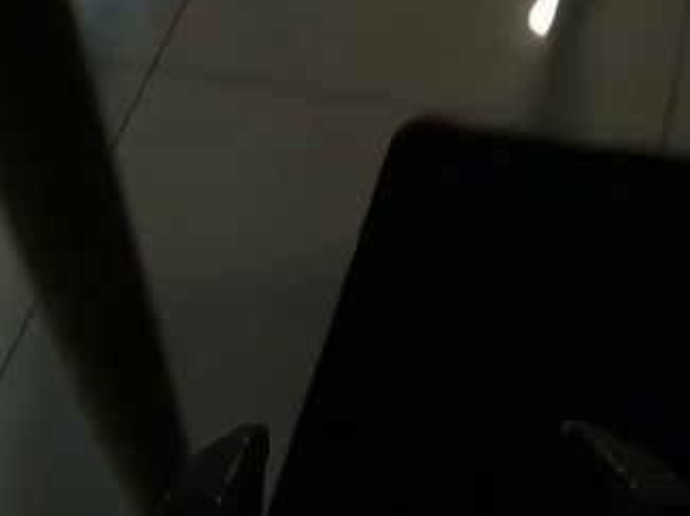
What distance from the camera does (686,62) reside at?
85.8 centimetres

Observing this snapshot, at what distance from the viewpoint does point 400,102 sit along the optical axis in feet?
2.882

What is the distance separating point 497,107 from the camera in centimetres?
86.2

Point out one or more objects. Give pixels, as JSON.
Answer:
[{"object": "table leg", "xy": [37, 164]}]

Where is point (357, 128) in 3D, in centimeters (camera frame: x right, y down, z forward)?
(1.3, -12.7, 86.9)

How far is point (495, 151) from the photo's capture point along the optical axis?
83.7 cm

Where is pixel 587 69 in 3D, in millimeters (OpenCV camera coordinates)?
(242, -187, 869)

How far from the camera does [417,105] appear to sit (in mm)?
874

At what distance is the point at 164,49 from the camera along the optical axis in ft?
3.118

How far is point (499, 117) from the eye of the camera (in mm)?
857

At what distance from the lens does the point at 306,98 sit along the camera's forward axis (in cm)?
89.6
